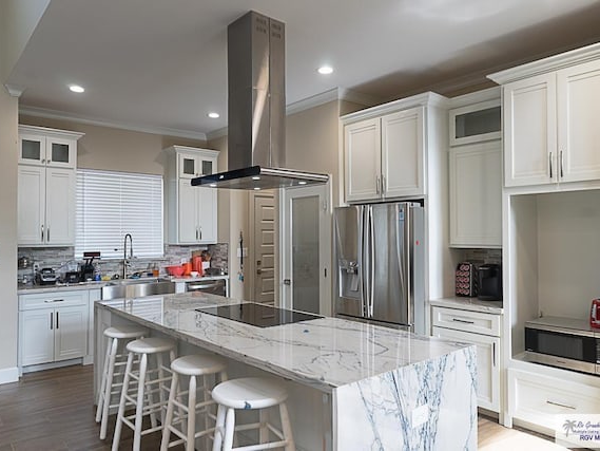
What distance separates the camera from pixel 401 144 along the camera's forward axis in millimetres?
4066

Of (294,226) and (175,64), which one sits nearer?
(175,64)

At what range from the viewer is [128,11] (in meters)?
2.95

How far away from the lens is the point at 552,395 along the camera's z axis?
3.10 m

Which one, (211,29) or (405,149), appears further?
(405,149)

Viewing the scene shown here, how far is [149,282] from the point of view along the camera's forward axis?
18.3ft

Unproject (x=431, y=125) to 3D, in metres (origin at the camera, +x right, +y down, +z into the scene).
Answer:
(1.13, -0.86, 3.90)

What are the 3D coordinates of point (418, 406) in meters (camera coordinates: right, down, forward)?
(0.49, 0.74, 1.87)

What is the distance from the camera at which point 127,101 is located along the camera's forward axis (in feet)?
16.3

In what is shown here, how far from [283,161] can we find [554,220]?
2229 millimetres

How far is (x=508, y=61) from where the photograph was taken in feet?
12.8

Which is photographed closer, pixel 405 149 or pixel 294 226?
pixel 405 149

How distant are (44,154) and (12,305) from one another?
5.50ft

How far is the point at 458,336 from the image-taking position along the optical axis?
143 inches

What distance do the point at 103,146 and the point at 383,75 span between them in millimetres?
3659

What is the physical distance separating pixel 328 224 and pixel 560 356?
2.32 m

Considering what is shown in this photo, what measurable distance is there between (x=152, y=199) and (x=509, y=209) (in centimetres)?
458

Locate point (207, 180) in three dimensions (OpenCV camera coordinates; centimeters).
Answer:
(-66, -32, 322)

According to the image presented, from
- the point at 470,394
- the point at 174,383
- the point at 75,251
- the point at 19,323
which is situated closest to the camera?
the point at 470,394

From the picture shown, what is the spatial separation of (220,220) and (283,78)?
351 cm

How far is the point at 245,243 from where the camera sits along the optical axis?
646 centimetres

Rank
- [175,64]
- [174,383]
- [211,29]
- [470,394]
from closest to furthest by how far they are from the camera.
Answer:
[470,394] → [174,383] → [211,29] → [175,64]

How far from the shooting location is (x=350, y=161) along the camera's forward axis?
14.9ft
